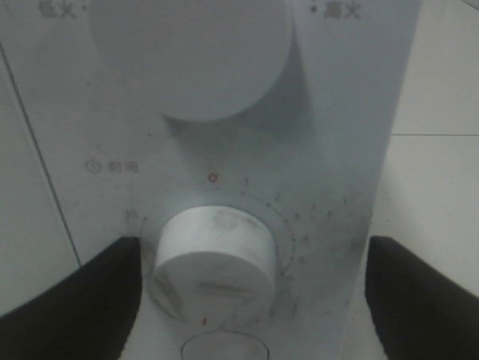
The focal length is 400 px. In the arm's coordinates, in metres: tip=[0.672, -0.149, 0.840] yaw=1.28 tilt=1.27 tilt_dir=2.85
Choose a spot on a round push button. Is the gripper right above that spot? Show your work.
Round push button: at (227, 354)
Spot straight below the gripper: (254, 263)
Gap right in the picture ≈ -0.009 m
Gap up in the picture ≈ 0.005 m, after correcting for the viewing angle (in raw pixels, the point is below the landing spot)
Picture right, in the arm's axes = (cos(yaw), sin(yaw)) = (cos(1.28), sin(1.28)) = (0.287, 0.958)
Picture up, in the arm's axes = (-sin(yaw), cos(yaw)) = (-0.958, 0.287)
Move = gap right · picture right + gap up · picture up = -0.009 · (0.287, 0.958) + 0.005 · (-0.958, 0.287) = (-0.007, -0.007) m
Goal = tip + move = (0.672, -0.149) + (-0.007, -0.007) = (0.665, -0.156) m
Length of the move = √((-0.007)² + (-0.007)²) = 0.010 m
Lined up (within 0.02 m)? 0.010 < 0.02, so yes
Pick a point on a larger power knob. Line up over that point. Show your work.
Larger power knob: at (192, 49)
Spot straight below the gripper: (254, 263)
Gap right in the picture ≈ -0.014 m
Gap up in the picture ≈ -0.002 m
Picture right, in the arm's axes = (cos(yaw), sin(yaw)) = (cos(1.28), sin(1.28)) = (0.287, 0.958)
Picture up, in the arm's axes = (-sin(yaw), cos(yaw)) = (-0.958, 0.287)
Move = gap right · picture right + gap up · picture up = -0.014 · (0.287, 0.958) + (-0.002) · (-0.958, 0.287) = (-0.002, -0.014) m
Goal = tip + move = (0.672, -0.149) + (-0.002, -0.014) = (0.670, -0.163) m
Length of the move = √((-0.002)² + (-0.014)²) = 0.014 m
Lined up already (within 0.02 m)? 0.014 < 0.02, so yes
